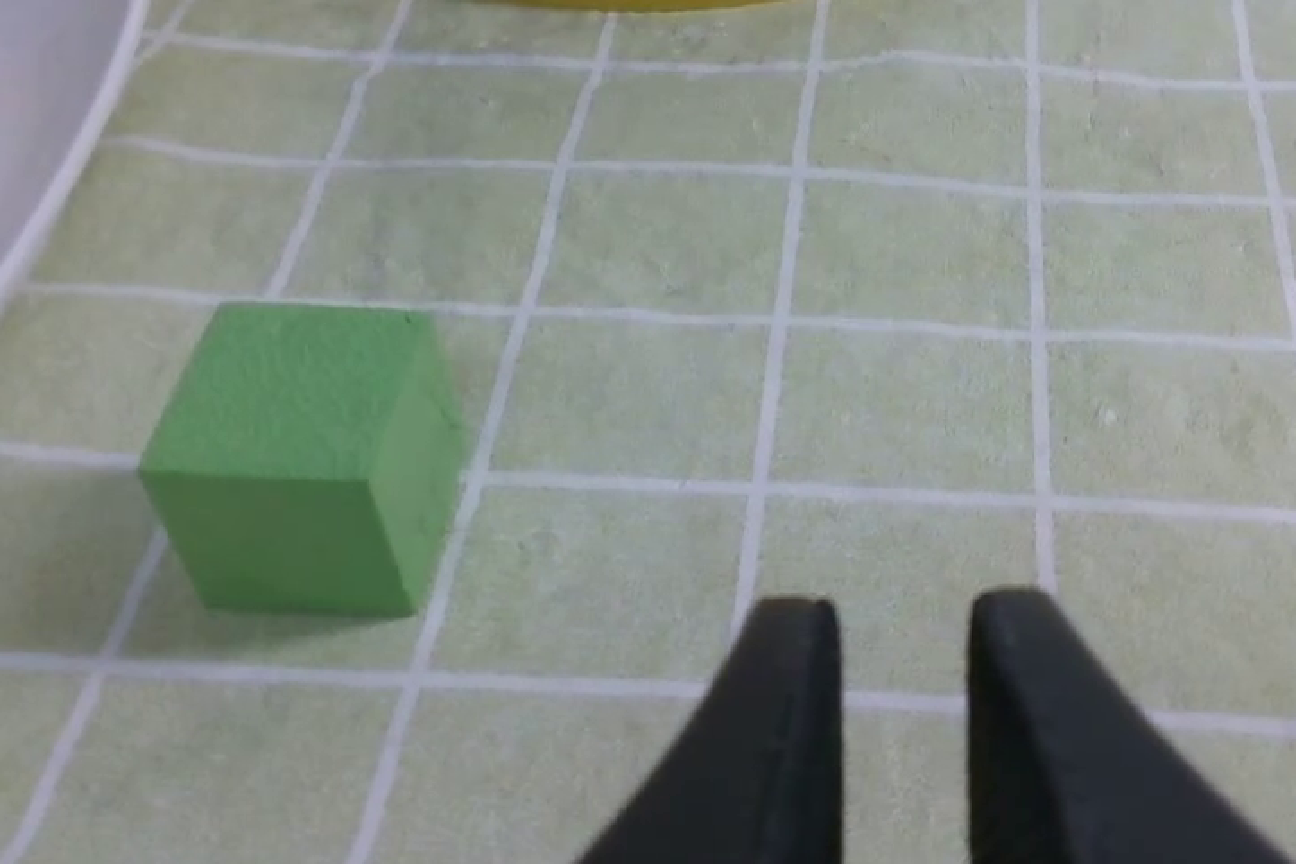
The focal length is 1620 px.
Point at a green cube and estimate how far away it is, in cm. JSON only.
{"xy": [303, 456], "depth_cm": 23.8}
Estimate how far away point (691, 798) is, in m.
0.086
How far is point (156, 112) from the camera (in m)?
0.352
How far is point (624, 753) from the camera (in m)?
0.243
